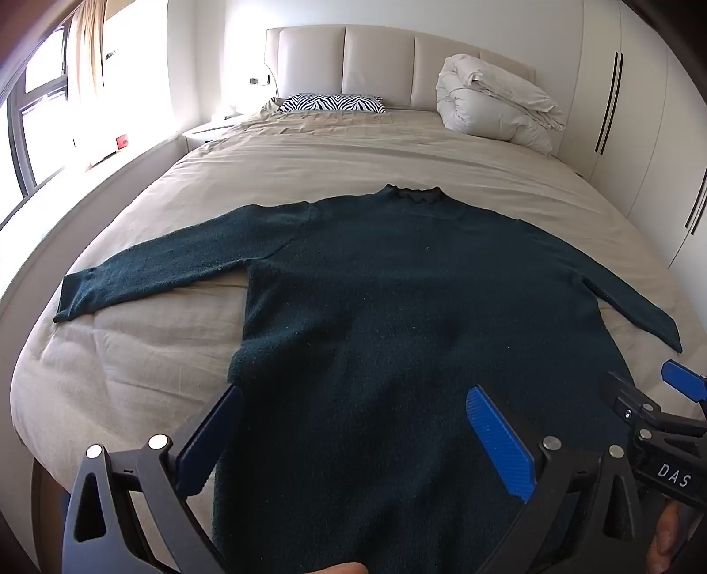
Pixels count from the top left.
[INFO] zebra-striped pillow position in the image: (332, 104)
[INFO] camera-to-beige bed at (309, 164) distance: 0.554 metres.
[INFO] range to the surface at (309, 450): 0.173 metres.
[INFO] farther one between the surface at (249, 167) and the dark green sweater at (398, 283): The surface at (249, 167).
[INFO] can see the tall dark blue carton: No.
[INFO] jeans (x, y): Not visible.
